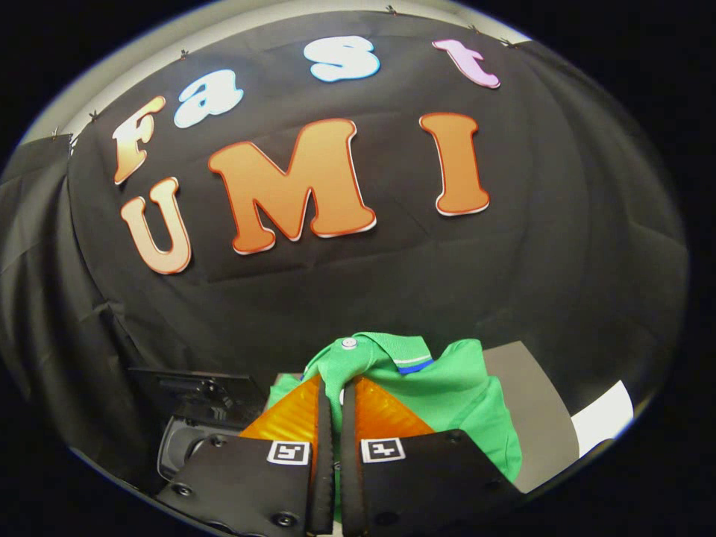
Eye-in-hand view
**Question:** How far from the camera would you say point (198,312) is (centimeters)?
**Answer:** 65.4 cm

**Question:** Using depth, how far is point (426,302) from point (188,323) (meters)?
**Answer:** 0.800 m

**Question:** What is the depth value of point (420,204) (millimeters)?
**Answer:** 545 mm

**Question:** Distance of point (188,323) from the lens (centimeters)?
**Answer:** 67.5 cm

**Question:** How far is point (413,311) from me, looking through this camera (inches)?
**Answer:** 25.9 in

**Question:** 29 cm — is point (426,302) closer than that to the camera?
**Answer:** no

